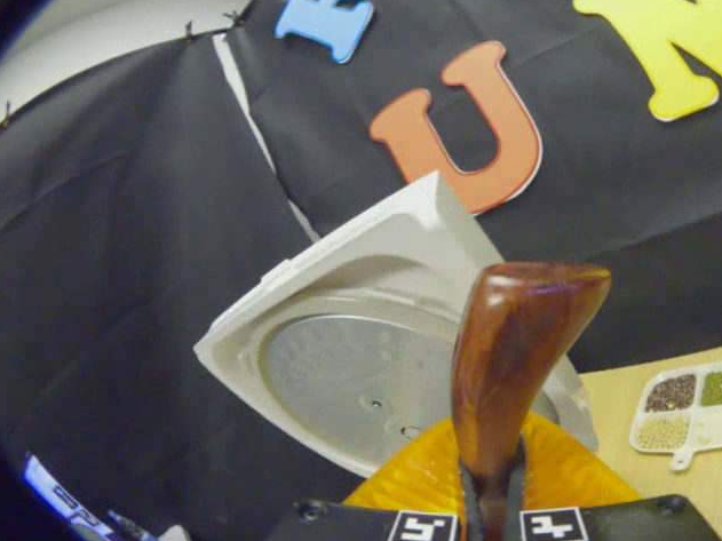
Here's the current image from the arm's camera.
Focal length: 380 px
<question>When you look at this photo, can you tell me which of the two, the surface at (439, 44) or the surface at (641, 55), is positioned farther away from the camera that took it?</question>
<answer>the surface at (439, 44)</answer>
<question>hey which is further back, the surface at (486, 351) or the surface at (529, 63)</question>
<answer>the surface at (529, 63)</answer>
<question>Along the viewing direction, how far away is the surface at (494, 10)?</question>
<answer>~0.425 metres</answer>
<question>the depth at the surface at (481, 66)?</question>
<answer>~0.483 metres</answer>
